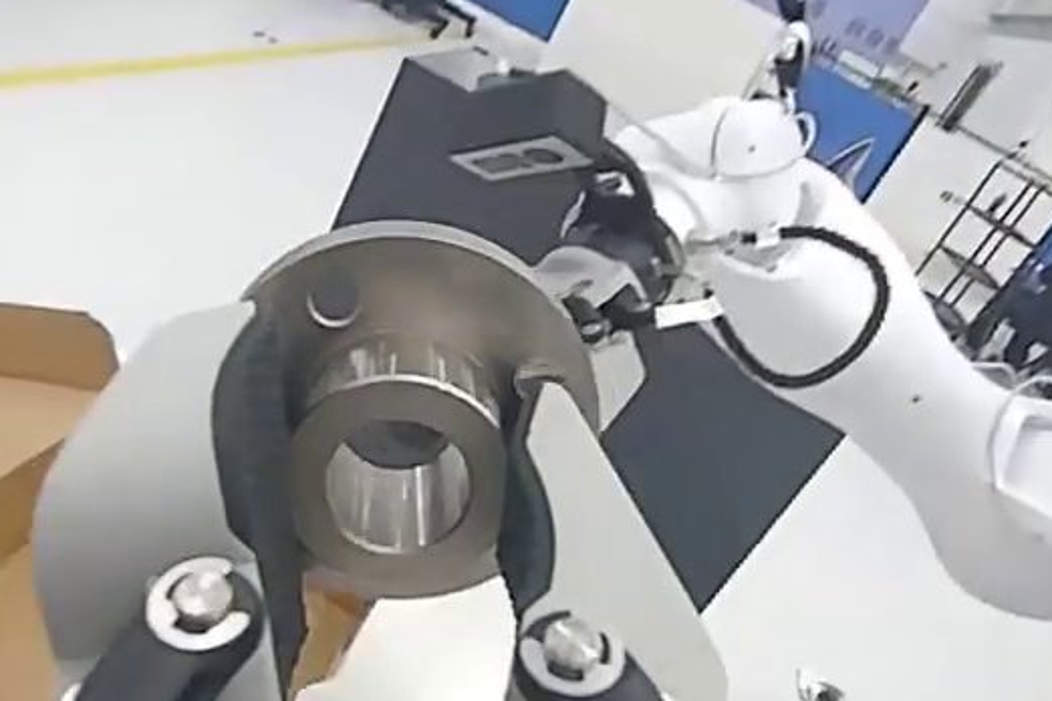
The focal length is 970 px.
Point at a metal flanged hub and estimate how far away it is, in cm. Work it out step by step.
Position in the image: (414, 335)
Opposite edges: (398, 224), (473, 583)
Apparent size = √((473 − 398)² + (583 − 224)²) = 367 px
Physical size ≈ 5.0 cm
Distance from the camera = focal length × physical size / apparent size = 970 × 5.0 / 367 = 13.2 cm
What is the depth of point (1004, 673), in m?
2.698
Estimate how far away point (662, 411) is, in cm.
130.9
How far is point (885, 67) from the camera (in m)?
6.672
